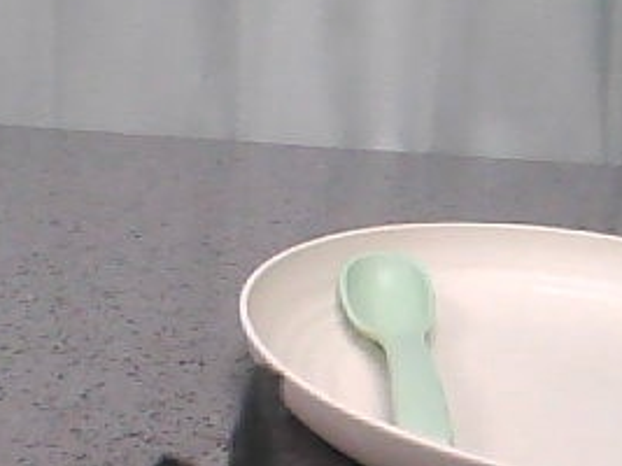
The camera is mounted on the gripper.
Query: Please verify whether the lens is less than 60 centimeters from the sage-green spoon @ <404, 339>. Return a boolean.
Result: True
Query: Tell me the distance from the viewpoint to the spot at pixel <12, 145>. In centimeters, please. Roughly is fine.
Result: 71 centimeters
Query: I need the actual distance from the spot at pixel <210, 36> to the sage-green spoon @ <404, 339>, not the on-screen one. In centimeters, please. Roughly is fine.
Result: 39 centimeters
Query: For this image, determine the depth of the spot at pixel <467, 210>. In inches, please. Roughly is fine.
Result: 25 inches
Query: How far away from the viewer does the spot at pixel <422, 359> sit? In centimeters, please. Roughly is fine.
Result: 39 centimeters
